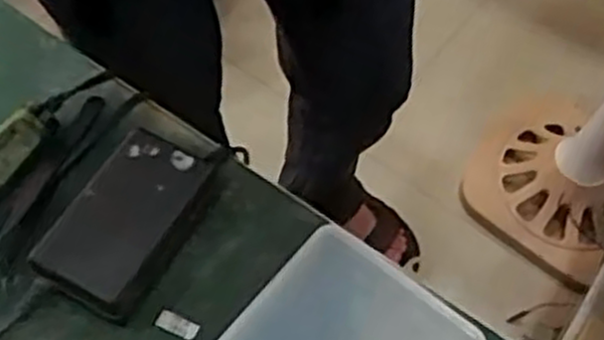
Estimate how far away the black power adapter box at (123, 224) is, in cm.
39.1
